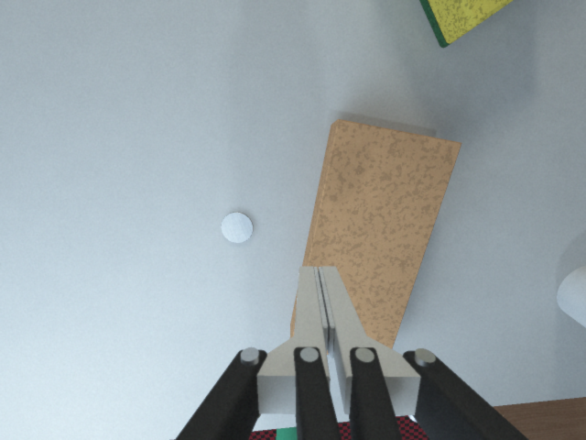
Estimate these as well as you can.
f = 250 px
So how far away from us is the coin at column 237, row 227 in this picture (inches)? Roughly is fine. Format: JSON
=> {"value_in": 8}
how far away is the box at column 377, row 216 from the camera in this shot
Report lengths in inches. Roughly is fine. Format: JSON
=> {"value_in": 6}
Say the depth of the surface at column 346, row 45. Report lengths in inches. Roughly is fine. Format: JSON
=> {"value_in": 7}
depth of the surface at column 92, row 151
Report lengths in inches. Roughly is fine. Format: JSON
=> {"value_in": 7}
Out of the surface at column 347, row 435 and the surface at column 229, row 206, which one is the farther away? Format: JSON
=> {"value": "surface at column 347, row 435"}
Which is closer: the surface at column 355, row 140, the surface at column 575, row 204? Format: JSON
=> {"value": "surface at column 355, row 140"}
